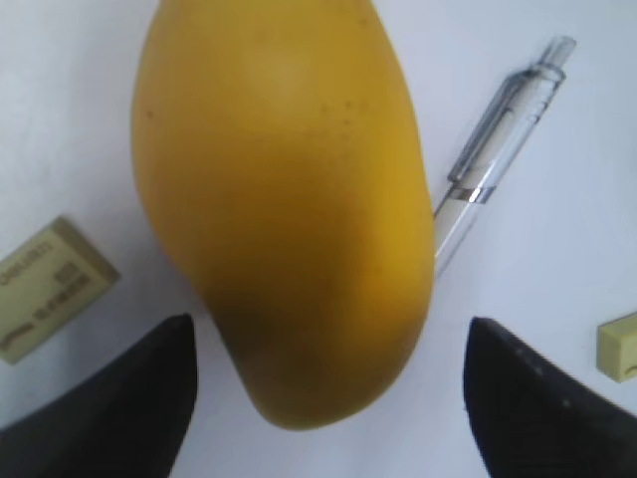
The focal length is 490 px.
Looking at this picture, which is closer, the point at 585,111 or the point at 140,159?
the point at 140,159

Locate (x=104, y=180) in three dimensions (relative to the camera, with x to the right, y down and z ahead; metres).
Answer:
(-0.056, -0.010, 0.128)

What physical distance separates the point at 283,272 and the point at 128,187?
2.29 inches

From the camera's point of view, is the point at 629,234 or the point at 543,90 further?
the point at 629,234

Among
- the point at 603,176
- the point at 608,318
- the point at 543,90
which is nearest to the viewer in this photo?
the point at 543,90

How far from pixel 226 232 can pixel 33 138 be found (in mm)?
63

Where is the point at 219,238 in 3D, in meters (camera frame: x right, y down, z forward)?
(-0.019, 0.003, 0.095)

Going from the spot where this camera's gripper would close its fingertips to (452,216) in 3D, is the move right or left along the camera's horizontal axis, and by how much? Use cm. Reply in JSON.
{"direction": "right", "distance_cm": 4.0}

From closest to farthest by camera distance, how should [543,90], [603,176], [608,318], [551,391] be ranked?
[551,391] → [543,90] → [603,176] → [608,318]

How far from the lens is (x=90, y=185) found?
128 mm

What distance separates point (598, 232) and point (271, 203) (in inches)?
5.79

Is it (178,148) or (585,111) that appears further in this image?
(585,111)

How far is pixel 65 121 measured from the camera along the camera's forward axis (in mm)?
122

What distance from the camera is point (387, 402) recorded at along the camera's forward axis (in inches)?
6.96

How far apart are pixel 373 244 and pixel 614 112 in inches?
4.90

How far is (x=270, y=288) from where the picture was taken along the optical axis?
9.9 cm

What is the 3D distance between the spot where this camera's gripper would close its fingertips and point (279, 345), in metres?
0.019

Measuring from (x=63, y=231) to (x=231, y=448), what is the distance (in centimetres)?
8.9

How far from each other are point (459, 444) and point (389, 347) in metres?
0.109

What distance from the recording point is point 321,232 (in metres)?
0.095

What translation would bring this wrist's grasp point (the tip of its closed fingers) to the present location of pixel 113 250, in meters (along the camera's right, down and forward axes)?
(-0.058, -0.024, 0.013)

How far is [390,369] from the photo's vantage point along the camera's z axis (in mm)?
116

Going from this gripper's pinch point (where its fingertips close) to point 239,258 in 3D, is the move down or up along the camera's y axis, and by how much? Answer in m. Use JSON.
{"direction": "up", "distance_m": 0.024}

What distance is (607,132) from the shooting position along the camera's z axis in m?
0.173

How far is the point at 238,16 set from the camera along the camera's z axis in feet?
0.283

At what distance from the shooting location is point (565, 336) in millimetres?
195

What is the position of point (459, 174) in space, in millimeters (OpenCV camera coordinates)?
(45, -15, 155)
